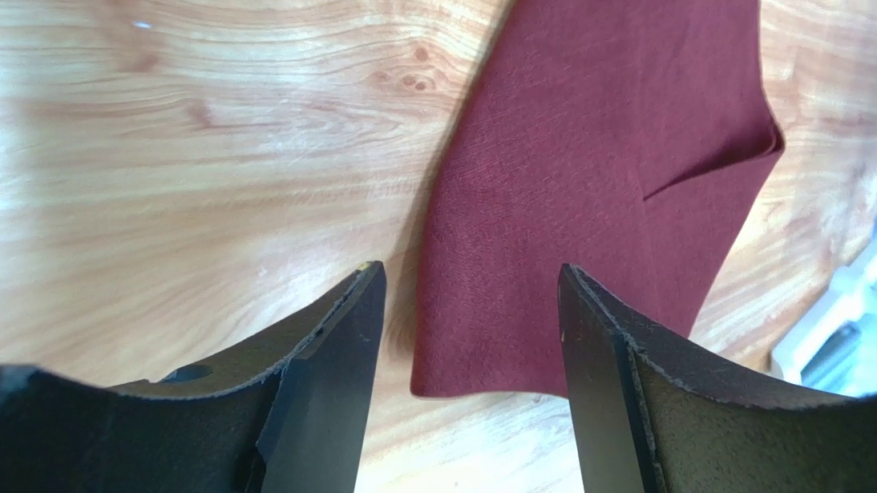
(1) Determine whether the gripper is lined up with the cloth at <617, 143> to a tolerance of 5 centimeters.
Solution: Nope
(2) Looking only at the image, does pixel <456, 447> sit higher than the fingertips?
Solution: Nope
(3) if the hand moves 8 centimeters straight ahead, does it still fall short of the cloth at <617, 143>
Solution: Yep
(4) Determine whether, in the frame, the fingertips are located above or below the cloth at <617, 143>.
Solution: Below
